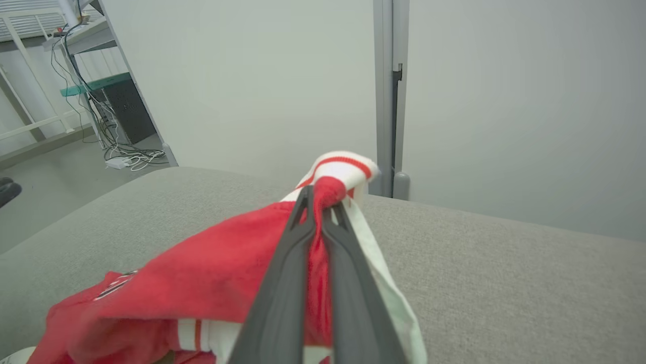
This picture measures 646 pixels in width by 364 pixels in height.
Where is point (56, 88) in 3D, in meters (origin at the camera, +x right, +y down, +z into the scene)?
(-2.365, -0.805, 2.090)

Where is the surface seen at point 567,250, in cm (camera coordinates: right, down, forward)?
(25.1, 7.3, 23.8)

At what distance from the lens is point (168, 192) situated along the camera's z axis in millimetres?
452

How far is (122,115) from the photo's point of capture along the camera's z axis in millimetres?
1827

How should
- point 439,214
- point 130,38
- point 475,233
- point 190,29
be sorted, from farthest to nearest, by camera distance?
point 130,38, point 190,29, point 439,214, point 475,233

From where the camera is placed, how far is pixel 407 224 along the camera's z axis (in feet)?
0.980

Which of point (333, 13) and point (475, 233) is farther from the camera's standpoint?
point (333, 13)

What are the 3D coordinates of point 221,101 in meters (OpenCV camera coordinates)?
(-0.322, -0.253, 0.800)

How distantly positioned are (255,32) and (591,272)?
29.05 inches

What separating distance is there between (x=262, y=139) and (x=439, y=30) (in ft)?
1.846

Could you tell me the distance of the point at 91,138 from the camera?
230.2 centimetres

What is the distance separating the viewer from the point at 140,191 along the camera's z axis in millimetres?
478

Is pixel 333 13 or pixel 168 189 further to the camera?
pixel 333 13

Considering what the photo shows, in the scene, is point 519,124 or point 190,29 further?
point 190,29

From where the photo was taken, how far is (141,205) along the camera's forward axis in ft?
1.390

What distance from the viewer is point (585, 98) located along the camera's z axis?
38.1 cm

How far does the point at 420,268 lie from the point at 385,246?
0.043 meters

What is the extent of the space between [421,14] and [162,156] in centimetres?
167.2

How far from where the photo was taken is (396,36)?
481 mm

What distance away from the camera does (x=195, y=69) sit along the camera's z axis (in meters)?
0.783

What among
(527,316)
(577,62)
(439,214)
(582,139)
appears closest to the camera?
(527,316)

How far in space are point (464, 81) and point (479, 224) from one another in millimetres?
302

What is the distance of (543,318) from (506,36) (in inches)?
16.85
